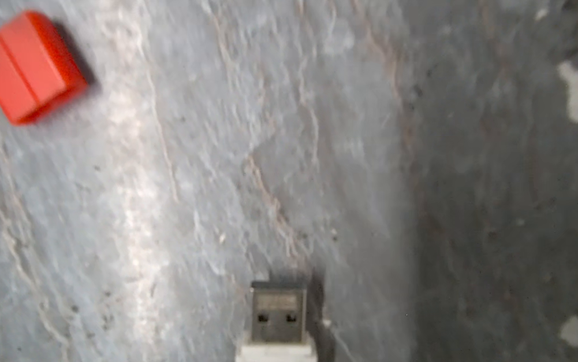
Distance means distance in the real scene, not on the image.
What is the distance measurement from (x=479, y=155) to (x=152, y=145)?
0.074m

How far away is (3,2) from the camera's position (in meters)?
0.086

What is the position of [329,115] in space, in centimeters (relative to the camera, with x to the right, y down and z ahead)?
(0.9, -1.3, 8.8)

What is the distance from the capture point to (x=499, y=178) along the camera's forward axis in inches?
3.52

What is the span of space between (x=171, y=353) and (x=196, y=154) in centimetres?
4.7

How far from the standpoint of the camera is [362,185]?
0.295ft

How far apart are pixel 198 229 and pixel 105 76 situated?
38 mm

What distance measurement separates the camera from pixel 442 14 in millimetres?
85

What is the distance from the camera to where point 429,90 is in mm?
87

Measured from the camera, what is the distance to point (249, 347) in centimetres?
8.3

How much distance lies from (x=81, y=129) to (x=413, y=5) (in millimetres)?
78

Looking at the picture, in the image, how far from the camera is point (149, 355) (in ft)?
0.314

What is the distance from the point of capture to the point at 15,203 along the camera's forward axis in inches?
3.59

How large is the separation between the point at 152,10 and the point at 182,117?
2.2cm

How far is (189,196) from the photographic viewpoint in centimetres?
9.1

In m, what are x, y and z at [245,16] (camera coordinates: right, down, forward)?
(-0.010, -0.033, 0.086)

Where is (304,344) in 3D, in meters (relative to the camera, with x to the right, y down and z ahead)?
(0.003, 0.034, 0.085)

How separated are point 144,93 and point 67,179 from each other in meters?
0.027
